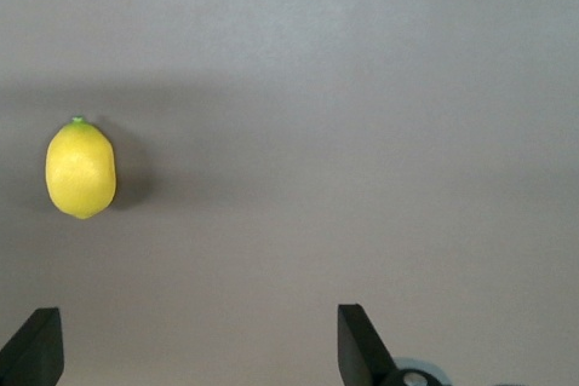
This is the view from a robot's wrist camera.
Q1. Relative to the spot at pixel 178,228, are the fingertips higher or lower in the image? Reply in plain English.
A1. In the image, the fingertips appear lower than the spot at pixel 178,228.

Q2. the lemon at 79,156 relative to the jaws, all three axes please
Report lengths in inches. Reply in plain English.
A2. Approximately 4.6 inches left, 0.7 inches up and 9.6 inches forward.

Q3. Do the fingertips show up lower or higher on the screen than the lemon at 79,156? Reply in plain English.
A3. The fingertips are lower in the picture.

